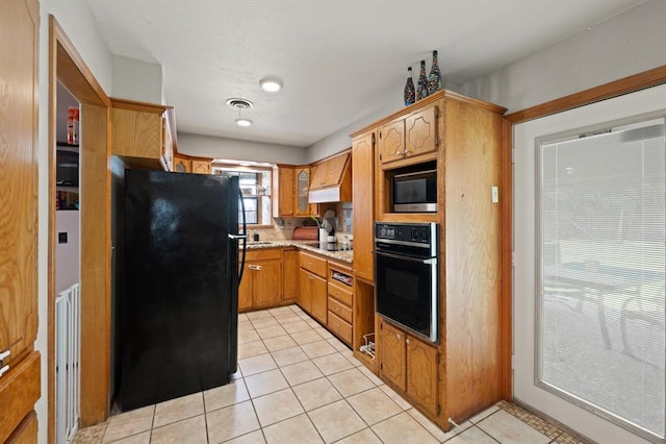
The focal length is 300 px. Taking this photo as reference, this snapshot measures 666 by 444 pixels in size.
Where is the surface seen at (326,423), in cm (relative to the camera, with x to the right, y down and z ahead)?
(-5, 135, 200)

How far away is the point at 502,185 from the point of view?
2184 mm

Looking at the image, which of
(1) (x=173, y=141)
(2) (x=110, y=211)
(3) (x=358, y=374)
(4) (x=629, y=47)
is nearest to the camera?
(4) (x=629, y=47)

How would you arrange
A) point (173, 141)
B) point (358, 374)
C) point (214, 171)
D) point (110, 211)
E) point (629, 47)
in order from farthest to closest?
point (214, 171) → point (173, 141) → point (358, 374) → point (110, 211) → point (629, 47)

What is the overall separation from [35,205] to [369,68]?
7.15ft

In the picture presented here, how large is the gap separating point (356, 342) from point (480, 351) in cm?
117

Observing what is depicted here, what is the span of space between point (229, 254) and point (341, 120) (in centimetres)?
215

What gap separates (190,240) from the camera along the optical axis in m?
2.31

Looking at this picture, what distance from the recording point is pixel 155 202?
7.19 ft

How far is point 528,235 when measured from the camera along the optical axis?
6.88ft

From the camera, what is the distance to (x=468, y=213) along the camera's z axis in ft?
6.63

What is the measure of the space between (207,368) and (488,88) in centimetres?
312

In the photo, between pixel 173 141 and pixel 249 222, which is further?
pixel 249 222

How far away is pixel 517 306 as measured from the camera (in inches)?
85.4

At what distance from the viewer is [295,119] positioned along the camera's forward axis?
357 centimetres

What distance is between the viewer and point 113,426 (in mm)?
1965

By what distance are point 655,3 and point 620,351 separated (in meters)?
1.84

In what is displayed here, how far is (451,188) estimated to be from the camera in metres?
1.91

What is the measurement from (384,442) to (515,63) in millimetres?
2685

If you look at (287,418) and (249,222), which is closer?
(287,418)

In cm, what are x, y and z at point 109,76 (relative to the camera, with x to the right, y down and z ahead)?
(-155, -101, 206)

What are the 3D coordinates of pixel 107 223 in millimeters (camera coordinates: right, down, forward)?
(-1480, 10, 1953)

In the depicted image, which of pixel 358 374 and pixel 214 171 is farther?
pixel 214 171
